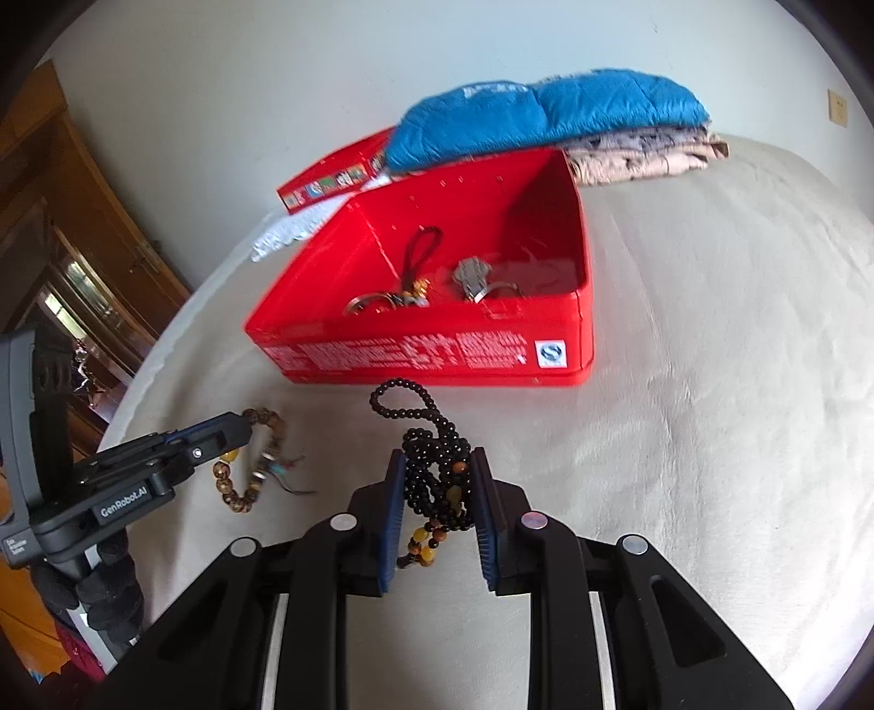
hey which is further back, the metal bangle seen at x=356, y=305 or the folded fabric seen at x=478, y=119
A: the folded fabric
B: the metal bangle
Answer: A: the folded fabric
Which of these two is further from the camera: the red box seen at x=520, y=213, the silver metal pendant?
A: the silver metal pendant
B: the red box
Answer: B: the red box
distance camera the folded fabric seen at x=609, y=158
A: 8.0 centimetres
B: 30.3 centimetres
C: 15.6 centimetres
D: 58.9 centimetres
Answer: B: 30.3 centimetres
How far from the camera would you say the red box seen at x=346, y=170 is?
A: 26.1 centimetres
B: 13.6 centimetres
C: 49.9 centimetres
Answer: C: 49.9 centimetres
